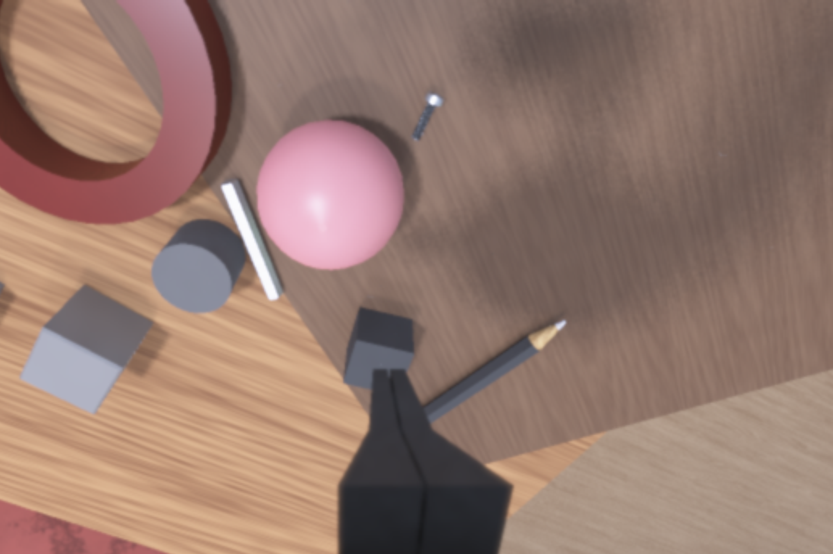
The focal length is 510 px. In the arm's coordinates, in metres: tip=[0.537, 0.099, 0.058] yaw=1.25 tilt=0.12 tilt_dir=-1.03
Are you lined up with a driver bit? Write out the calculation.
Driver bit: pixel (252, 237)
Going straight down, the gripper lands at: (388, 219)
Gap right in the image ≈ -0.061 m
Gap up in the image ≈ -0.029 m
Image right, in the arm's axes = (cos(yaw), sin(yaw)) = (cos(1.25), sin(1.25)) = (0.315, 0.949)
Image up, in the arm's axes = (-sin(yaw), cos(yaw)) = (-0.949, 0.315)
Move = gap right × image right + gap up × image up = -0.061 × (0.315, 0.949) + (-0.029) × (-0.949, 0.315) = (0.008, -0.067) m
New position = tip + move = (0.537, 0.099) + (0.008, -0.067) = (0.545, 0.032) m
Length of the move = √(0.008² + (-0.067)²) = 0.067 m
Lined up (within 0.02 m)? 0.067 ≥ 0.02, so no
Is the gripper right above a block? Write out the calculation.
Block: pixel (377, 347)
Going straight down, the gripper lands at: (388, 219)
Gap right in the image ≈ -0.001 m
Gap up in the image ≈ -0.073 m
Image right, in the arm's axes = (cos(yaw), sin(yaw)) = (cos(1.25), sin(1.25)) = (0.315, 0.949)
Image up, in the arm's axes = (-sin(yaw), cos(yaw)) = (-0.949, 0.315)
Move = gap right × image right + gap up × image up = -0.001 × (0.315, 0.949) + (-0.073) × (-0.949, 0.315) = (0.069, -0.024) m
New position = tip + move = (0.537, 0.099) + (0.069, -0.024) = (0.606, 0.075) m
Length of the move = √(0.069² + (-0.024)²) = 0.073 m
Lined up (within 0.02 m)? 0.073 ≥ 0.02, so no
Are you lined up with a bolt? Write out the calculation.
Bolt: pixel (427, 113)
Going straight down, the gripper lands at: (388, 219)
Gap right in the image ≈ 0.014 m
Gap up in the image ≈ 0.028 m
Image right, in the arm's axes = (cos(yaw), sin(yaw)) = (cos(1.25), sin(1.25)) = (0.315, 0.949)
Image up, in the arm's axes = (-sin(yaw), cos(yaw)) = (-0.949, 0.315)
Move = gap right × image right + gap up × image up = 0.014 × (0.315, 0.949) + 0.028 × (-0.949, 0.315) = (-0.022, 0.022) m
New position = tip + move = (0.537, 0.099) + (-0.022, 0.022) = (0.515, 0.121) m
Length of the move = √((-0.022)² + 0.022²) = 0.031 m
Lined up (within 0.02 m)? 0.031 ≥ 0.02, so no
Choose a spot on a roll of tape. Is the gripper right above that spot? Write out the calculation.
Roll of tape: pixel (36, 160)
Going straight down, the gripper lands at: (388, 219)
Gap right in the image ≈ -0.144 m
Gap up in the image ≈ 0.008 m
Image right, in the arm's axes = (cos(yaw), sin(yaw)) = (cos(1.25), sin(1.25)) = (0.315, 0.949)
Image up, in the arm's axes = (-sin(yaw), cos(yaw)) = (-0.949, 0.315)
Move = gap right × image right + gap up × image up = -0.144 × (0.315, 0.949) + 0.008 × (-0.949, 0.315) = (-0.053, -0.134) m
New position = tip + move = (0.537, 0.099) + (-0.053, -0.134) = (0.484, -0.035) m
Length of the move = √((-0.053)² + (-0.134)²) = 0.144 m
Lined up (within 0.02 m)? 0.144 ≥ 0.02, so no
